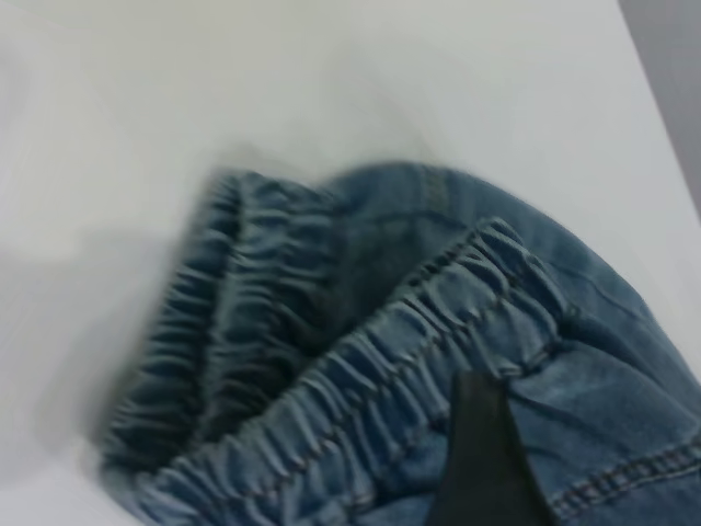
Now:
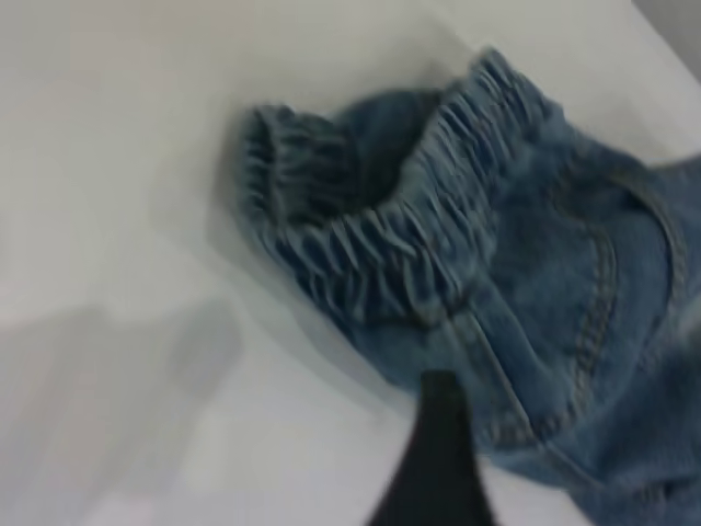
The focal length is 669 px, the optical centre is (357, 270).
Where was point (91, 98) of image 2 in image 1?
[178, 19]
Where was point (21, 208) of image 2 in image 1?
[68, 89]
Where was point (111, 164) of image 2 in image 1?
[171, 89]
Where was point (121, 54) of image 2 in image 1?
out of view
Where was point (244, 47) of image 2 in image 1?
[336, 41]
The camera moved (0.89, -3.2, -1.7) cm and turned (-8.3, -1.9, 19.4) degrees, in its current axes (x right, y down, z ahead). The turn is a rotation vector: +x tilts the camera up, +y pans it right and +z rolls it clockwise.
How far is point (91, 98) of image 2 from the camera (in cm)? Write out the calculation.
In image 1: (178, 19)
Lens distortion: small
Corrected for the turn = (178, 19) rotated by (8.3, 1.9, -19.4) degrees = (98, -17)
Parallax in y = -17 - 98 = -115 px
Pixels from centre = -17 - 270 = -287 px
Depth = (focal length * move down - pixels from centre * move ahead) / parallax = (669 * (-3.2) - (-287) * (-1.7)) / (-115) = (-2140.8 - 487.9) / (-115) = -2628.7 / (-115) = 22.9 cm
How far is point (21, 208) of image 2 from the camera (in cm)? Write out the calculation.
In image 1: (68, 89)
Lens distortion: small
Corrected for the turn = (68, 89) rotated by (8.3, 1.9, -19.4) degrees = (22, 94)
Parallax in y = 94 - 208 = -114 px
Pixels from centre = 94 - 270 = -176 px
Depth = (focal length * move down - pixels from centre * move ahead) / parallax = (669 * (-3.2) - (-176) * (-1.7)) / (-114) = (-2140.8 - 299.2) / (-114) = -2440 / (-114) = 21.4 cm
